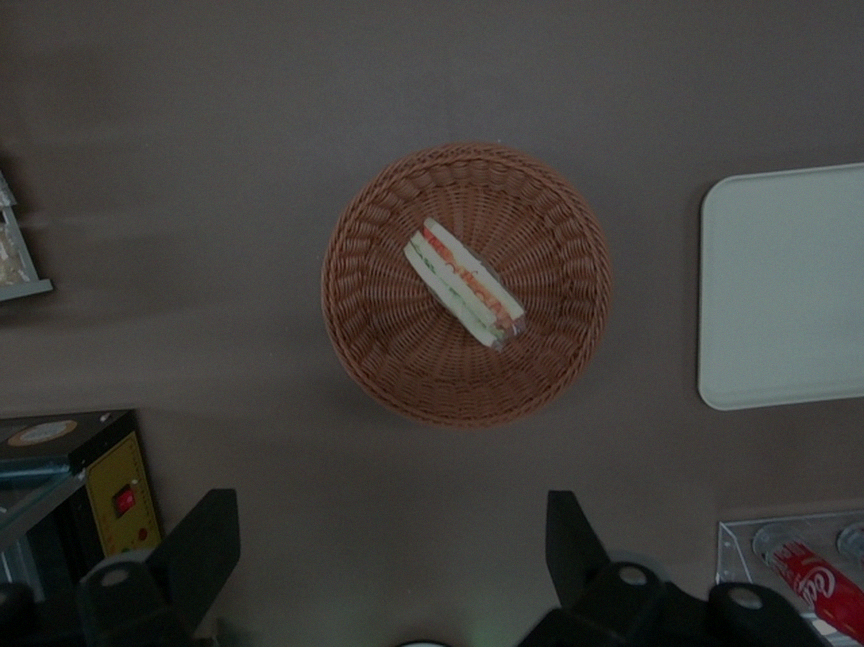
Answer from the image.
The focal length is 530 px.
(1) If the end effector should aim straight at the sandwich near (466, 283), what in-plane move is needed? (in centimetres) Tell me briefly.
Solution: Approximately 4.3 cm to the right and 4.1 cm up.
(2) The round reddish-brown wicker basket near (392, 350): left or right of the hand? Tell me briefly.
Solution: Left!
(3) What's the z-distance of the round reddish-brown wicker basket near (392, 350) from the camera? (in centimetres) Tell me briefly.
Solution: Maybe 59.0 cm.
